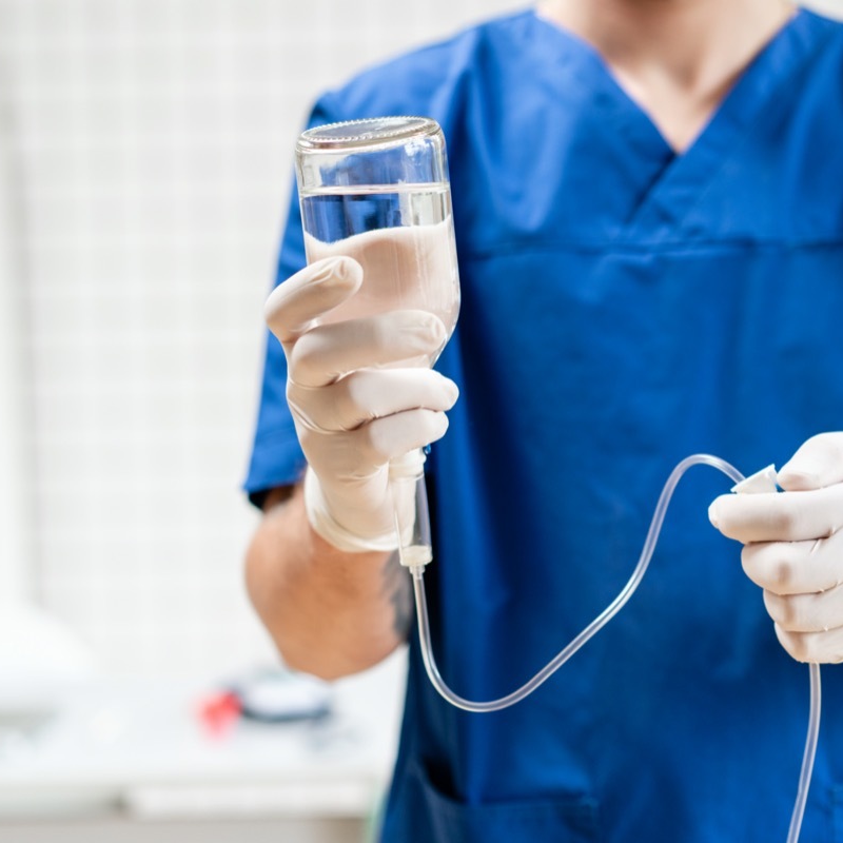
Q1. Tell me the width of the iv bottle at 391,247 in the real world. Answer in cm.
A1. The iv bottle at 391,247 has a width of 7 cm.

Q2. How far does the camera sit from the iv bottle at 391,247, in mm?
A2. The iv bottle at 391,247 has a depth from the camera of 930 mm.

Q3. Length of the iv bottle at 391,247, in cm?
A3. The real-world length of the iv bottle at 391,247 comes to approximately 22 cm.

